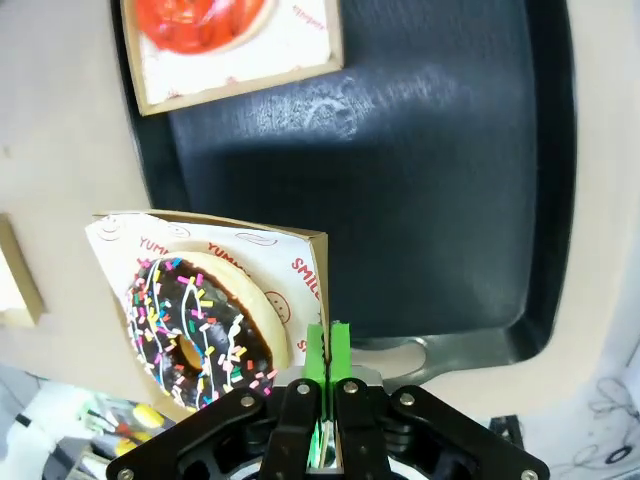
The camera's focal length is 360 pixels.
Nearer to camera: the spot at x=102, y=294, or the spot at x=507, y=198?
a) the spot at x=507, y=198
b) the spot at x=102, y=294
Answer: a
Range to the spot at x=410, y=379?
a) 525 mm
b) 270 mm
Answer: b
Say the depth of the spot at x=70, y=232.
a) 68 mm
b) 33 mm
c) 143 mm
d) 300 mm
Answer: d
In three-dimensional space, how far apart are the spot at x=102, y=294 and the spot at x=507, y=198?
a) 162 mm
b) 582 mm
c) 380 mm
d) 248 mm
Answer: c
